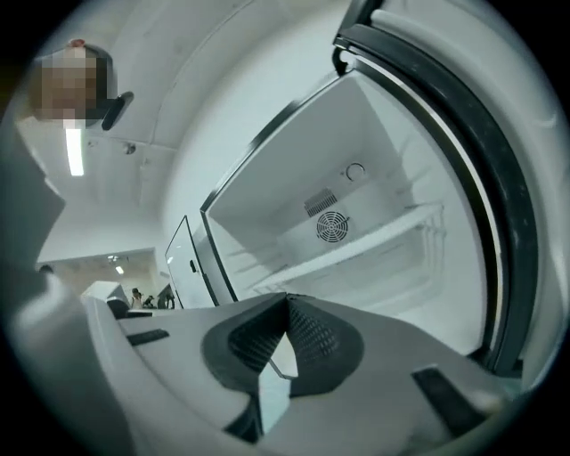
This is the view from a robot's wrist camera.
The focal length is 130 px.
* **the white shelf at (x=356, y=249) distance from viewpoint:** 17 cm
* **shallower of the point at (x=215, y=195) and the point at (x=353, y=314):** the point at (x=353, y=314)
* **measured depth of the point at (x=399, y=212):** 24 cm
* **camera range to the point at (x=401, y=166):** 15 cm
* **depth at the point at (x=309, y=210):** 36 cm
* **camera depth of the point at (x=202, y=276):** 95 cm
